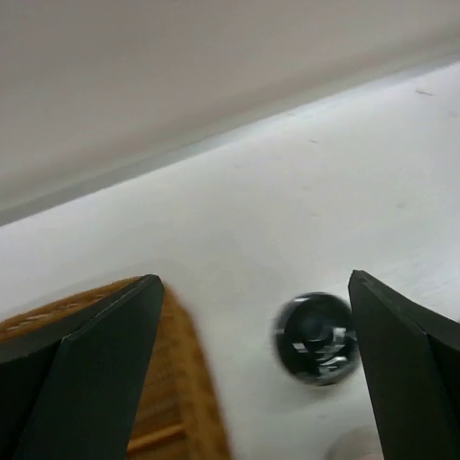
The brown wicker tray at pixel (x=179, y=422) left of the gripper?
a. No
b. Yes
b
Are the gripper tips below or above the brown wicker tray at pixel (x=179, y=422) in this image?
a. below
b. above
b
